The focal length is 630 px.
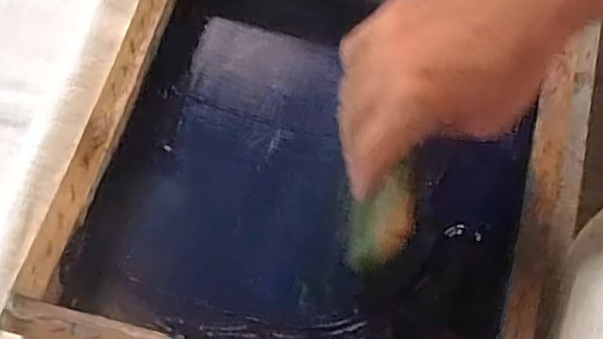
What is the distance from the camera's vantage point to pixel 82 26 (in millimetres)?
510

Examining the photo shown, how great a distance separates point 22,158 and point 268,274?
0.198m

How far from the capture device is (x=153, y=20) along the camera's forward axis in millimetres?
469

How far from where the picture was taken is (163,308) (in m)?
0.447

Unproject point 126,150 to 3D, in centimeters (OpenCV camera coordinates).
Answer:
(-13.2, -1.5, 48.6)

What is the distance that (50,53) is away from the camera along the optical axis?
1.677 ft

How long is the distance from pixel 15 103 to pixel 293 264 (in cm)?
24.8

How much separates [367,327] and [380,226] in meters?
0.115

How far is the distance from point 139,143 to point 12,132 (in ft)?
0.309

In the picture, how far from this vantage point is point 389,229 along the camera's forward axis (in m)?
0.349

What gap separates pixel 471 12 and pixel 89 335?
29.6cm

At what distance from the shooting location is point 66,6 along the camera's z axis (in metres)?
0.530

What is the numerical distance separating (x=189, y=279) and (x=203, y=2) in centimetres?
22.4

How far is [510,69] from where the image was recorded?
320mm

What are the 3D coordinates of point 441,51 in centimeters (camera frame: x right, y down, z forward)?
(7.4, -6.1, 32.3)

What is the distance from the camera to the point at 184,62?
51.3 centimetres

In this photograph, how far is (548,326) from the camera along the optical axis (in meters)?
0.418

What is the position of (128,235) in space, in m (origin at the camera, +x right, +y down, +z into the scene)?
(-0.126, 0.049, 0.471)
